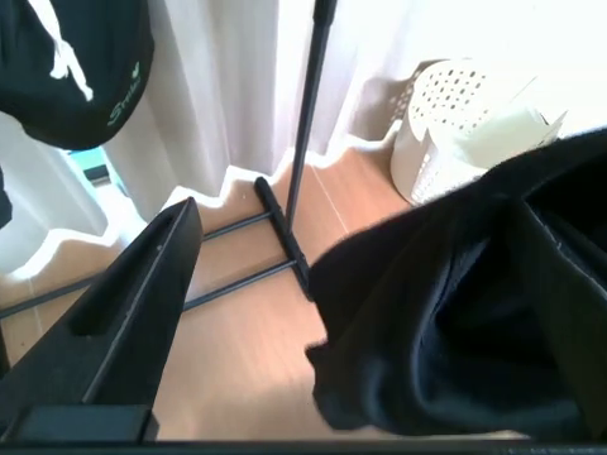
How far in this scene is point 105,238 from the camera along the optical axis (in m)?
1.145

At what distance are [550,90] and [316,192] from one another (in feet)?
2.444

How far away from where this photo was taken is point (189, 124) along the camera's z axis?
2.954 ft

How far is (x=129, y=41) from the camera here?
21.75 inches

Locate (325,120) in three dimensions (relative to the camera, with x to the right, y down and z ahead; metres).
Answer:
(0.065, -0.301, 1.156)

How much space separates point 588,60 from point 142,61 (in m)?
1.287

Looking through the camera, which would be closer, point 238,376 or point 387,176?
point 238,376

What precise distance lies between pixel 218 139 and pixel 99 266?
471mm

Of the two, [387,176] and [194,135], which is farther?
[387,176]

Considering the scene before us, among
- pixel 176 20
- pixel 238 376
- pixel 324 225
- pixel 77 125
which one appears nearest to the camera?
pixel 77 125

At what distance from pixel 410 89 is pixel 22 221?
1.026 meters

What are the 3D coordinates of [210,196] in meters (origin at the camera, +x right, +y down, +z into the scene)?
(-0.264, -0.090, 1.206)

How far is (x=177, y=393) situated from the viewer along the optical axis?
3.295ft

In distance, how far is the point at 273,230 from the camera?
3.986ft

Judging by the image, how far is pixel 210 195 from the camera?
47.18 inches

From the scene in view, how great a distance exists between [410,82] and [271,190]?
500 mm

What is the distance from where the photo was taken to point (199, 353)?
3.445 feet

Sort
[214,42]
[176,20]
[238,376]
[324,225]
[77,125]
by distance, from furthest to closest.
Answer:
1. [324,225]
2. [238,376]
3. [214,42]
4. [176,20]
5. [77,125]

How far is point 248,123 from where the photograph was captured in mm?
1044

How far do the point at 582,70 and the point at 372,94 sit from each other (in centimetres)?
69.5

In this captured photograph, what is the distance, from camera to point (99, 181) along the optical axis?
1.175m

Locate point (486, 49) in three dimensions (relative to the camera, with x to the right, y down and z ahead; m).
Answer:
(0.536, -0.520, 1.169)

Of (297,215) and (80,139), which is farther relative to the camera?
(297,215)
